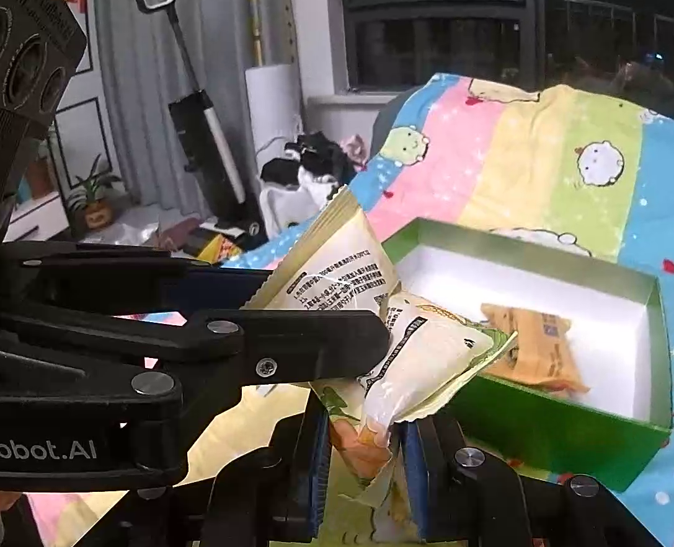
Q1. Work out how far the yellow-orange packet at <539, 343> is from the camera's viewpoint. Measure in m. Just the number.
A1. 0.250

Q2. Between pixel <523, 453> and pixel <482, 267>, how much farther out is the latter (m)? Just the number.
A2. 0.175

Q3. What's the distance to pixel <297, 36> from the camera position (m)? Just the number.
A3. 1.206

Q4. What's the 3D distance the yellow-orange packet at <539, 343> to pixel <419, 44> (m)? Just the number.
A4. 1.235

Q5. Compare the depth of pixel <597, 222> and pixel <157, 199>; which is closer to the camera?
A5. pixel <597, 222>

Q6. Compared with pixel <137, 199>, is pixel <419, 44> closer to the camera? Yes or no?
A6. yes

